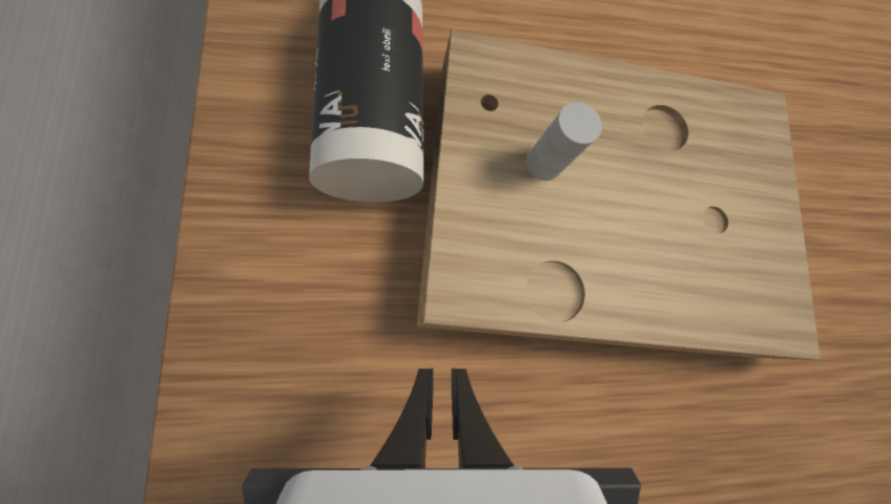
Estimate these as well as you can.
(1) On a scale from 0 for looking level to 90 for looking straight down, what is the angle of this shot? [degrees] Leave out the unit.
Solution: 74
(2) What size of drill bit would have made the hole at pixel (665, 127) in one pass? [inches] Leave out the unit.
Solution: 1
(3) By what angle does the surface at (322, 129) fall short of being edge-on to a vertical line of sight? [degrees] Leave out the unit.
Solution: 42
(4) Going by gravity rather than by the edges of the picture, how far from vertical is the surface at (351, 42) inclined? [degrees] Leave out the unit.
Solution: 73
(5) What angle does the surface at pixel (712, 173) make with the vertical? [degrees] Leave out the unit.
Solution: 90
